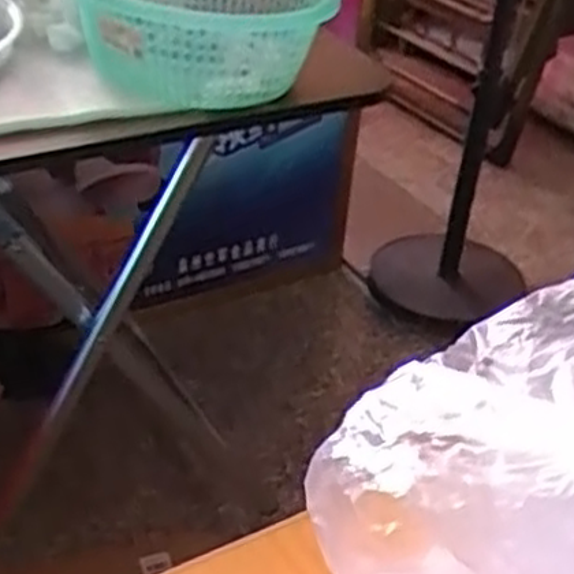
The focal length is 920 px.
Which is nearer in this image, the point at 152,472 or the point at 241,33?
the point at 241,33

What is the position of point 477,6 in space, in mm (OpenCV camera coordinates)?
(481, -709, 2406)

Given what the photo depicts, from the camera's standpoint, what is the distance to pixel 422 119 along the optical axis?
226.4 centimetres

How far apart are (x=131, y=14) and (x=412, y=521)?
0.539 meters

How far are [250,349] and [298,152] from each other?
1.154 ft

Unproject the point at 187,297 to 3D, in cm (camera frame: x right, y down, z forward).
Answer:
(-17.8, 1.9, 165.1)

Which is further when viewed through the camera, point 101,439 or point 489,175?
point 489,175

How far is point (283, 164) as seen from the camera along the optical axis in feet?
5.298

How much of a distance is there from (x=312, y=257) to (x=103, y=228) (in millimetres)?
442

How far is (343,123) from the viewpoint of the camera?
1618 mm

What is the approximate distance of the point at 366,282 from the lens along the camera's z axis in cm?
179.0

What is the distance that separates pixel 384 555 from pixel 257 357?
4.158ft

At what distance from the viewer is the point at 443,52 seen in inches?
93.21

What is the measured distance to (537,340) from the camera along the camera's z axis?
1.212ft

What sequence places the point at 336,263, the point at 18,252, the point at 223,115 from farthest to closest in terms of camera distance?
the point at 336,263 → the point at 18,252 → the point at 223,115

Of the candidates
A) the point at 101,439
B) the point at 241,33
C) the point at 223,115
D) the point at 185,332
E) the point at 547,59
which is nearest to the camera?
the point at 241,33

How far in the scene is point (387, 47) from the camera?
2.288 metres

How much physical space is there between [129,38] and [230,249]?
0.913m

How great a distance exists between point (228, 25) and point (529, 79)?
5.255 ft

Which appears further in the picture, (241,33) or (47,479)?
(47,479)

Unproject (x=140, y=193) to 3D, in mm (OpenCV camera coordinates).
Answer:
(-232, -147, 1456)

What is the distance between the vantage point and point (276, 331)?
162.4cm

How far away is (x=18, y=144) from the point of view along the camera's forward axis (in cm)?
75.8
